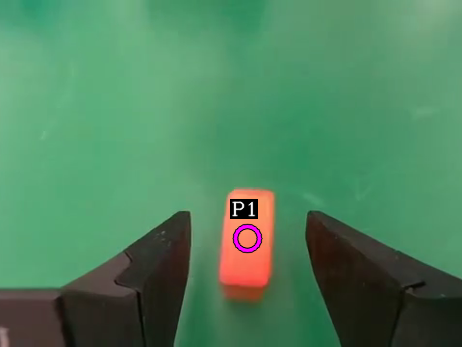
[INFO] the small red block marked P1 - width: 17 mm
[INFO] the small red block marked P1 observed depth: 104 mm
